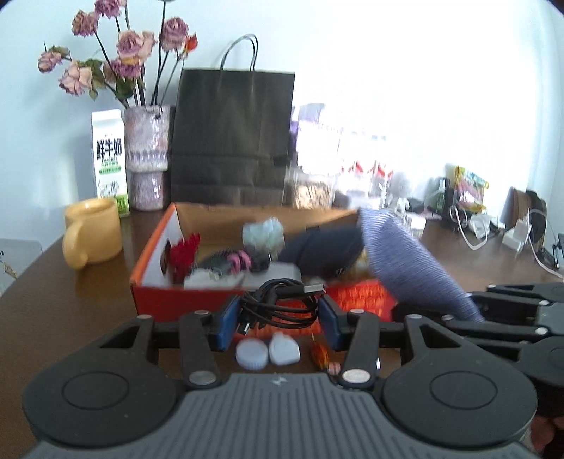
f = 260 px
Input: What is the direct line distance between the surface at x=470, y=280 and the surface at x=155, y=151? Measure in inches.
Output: 27.3 inches.
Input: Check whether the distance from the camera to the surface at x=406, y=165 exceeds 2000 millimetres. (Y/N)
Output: N.
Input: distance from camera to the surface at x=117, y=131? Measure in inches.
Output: 17.4 inches.
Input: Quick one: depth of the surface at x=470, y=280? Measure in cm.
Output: 39.8 centimetres.
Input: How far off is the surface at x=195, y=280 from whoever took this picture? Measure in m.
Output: 0.261 metres.
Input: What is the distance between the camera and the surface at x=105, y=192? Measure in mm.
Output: 467 millimetres.
